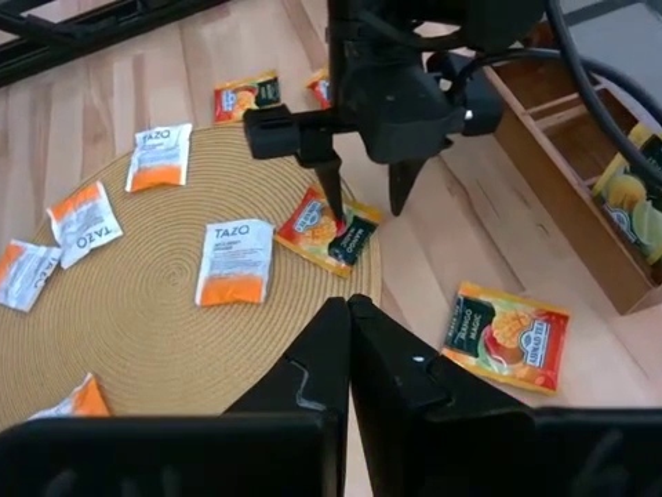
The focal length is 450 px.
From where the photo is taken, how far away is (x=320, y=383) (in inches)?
2.60

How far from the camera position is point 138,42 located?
1.959 feet

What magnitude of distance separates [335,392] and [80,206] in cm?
46.6

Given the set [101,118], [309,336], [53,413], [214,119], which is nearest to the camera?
[309,336]

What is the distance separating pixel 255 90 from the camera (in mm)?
496

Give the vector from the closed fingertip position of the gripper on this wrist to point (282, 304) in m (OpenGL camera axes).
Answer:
(-0.046, -0.027, -0.252)

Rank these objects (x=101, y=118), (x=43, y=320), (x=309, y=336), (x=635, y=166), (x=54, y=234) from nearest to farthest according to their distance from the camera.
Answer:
(x=309, y=336) < (x=635, y=166) < (x=43, y=320) < (x=54, y=234) < (x=101, y=118)

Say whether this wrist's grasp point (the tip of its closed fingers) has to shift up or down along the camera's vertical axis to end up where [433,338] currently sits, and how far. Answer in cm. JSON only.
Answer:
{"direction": "down", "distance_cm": 4.8}

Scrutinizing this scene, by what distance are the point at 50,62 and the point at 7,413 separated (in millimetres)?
481

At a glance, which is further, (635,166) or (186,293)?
(186,293)

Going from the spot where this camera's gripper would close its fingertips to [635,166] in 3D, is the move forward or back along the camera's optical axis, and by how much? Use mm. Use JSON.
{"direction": "forward", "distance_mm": 153}

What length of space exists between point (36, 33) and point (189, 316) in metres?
0.47

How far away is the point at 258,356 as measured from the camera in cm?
34.4

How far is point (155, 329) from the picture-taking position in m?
0.37

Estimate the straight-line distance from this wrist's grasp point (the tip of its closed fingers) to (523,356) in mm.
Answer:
240

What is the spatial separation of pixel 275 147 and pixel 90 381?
24.1cm

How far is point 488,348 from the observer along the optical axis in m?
0.32

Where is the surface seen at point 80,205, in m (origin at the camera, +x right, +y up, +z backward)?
(-0.257, 0.044, -0.447)

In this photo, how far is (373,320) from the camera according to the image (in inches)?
3.59

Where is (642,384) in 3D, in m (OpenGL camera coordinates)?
(0.198, -0.086, -0.292)

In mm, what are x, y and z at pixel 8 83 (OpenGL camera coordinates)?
(-454, 232, -607)

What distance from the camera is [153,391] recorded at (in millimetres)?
344

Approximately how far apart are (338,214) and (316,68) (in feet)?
0.73

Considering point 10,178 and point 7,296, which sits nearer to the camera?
point 7,296

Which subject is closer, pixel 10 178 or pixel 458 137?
pixel 458 137

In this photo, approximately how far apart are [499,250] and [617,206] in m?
0.08

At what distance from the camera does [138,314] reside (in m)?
0.38
